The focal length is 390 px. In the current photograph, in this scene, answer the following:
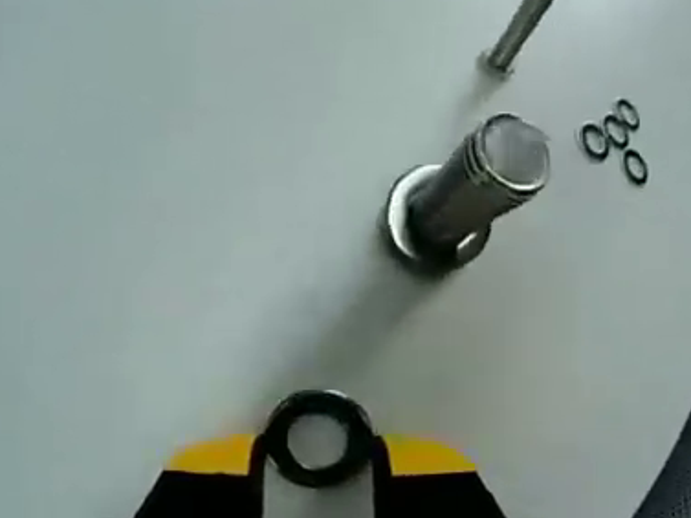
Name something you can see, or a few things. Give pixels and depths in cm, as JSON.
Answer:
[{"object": "thin bolt", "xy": [523, 19], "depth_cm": 11.6}, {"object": "threaded stud", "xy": [462, 191], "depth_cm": 8.4}, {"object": "dark steel washer", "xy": [316, 438], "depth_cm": 12.4}, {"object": "white table", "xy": [123, 149], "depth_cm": 13.5}]

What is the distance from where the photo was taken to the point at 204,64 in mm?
143

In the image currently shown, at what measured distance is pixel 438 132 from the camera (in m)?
0.14

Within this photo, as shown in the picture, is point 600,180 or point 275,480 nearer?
point 275,480

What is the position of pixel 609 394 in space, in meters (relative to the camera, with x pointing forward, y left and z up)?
(0.133, -0.116, -0.057)

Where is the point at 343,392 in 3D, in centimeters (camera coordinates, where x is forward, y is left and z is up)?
(12.7, 0.0, -4.5)

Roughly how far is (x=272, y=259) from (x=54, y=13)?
20.7cm

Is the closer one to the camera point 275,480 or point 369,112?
point 275,480

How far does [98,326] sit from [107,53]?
0.13 metres

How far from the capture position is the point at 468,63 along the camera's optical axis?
15.2 centimetres

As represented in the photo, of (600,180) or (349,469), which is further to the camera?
(600,180)

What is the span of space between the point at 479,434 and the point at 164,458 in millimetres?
117

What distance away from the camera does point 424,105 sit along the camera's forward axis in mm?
146

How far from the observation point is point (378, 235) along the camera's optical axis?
13.6 centimetres

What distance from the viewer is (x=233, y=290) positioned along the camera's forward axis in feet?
0.42

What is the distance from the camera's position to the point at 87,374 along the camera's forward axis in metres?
0.12

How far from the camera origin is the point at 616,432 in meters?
0.13

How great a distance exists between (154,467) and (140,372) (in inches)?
1.48
